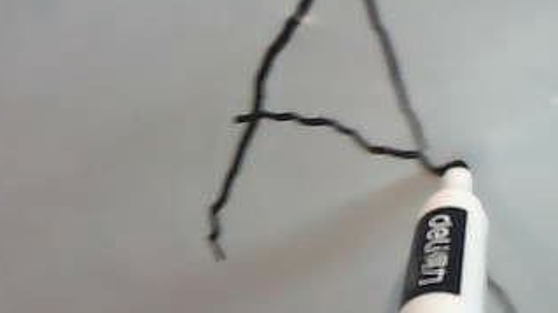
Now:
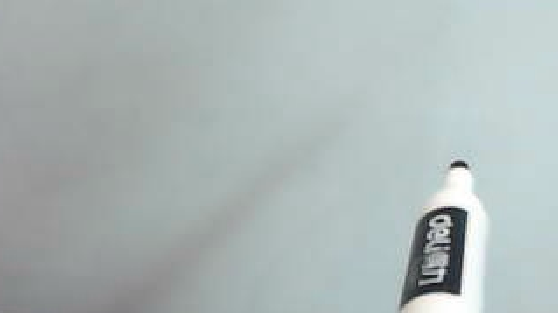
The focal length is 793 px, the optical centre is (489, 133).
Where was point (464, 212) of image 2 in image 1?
moved
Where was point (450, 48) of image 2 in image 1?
out of view
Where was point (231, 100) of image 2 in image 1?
out of view
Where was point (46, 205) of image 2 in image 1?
out of view
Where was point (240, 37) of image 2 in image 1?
out of view
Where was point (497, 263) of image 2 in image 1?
out of view
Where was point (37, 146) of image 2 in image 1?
out of view
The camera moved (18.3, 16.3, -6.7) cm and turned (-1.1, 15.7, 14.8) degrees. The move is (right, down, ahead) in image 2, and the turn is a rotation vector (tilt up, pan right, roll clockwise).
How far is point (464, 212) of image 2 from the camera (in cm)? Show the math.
Same point in image 1: it moved, so can't triangulate
Estimated depth ~ 14.9 cm
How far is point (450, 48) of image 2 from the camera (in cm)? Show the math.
Same point in image 1: out of view, so can't triangulate
Estimated depth ~ 29.9 cm
